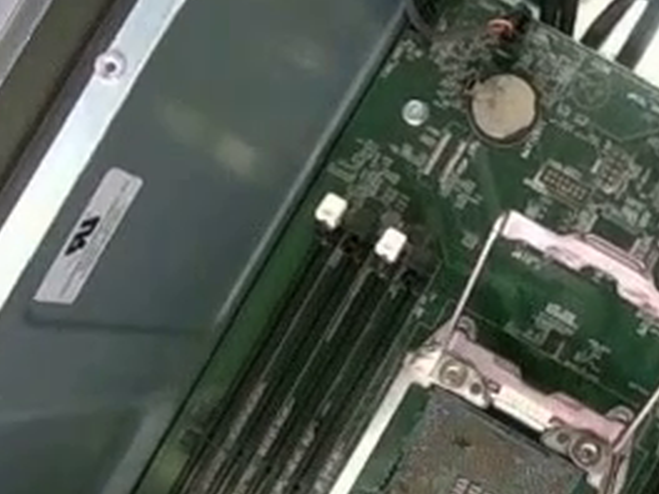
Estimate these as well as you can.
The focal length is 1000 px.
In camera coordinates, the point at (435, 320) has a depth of 30.2 centimetres.
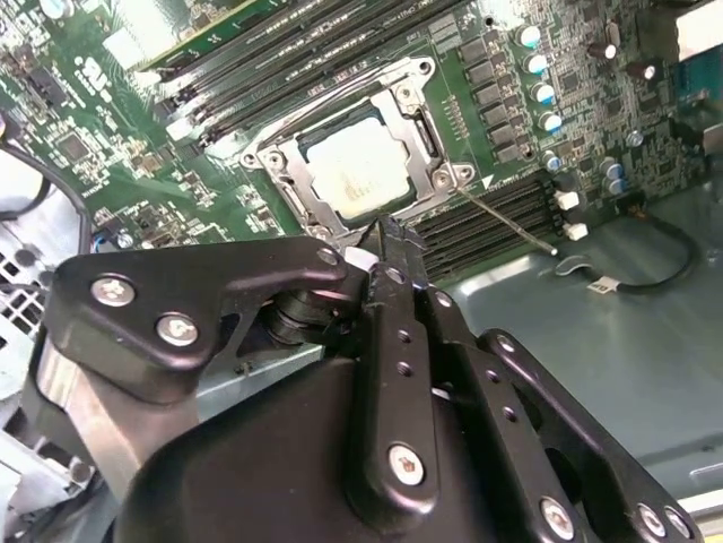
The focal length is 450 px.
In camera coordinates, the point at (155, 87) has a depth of 20.3 centimetres.
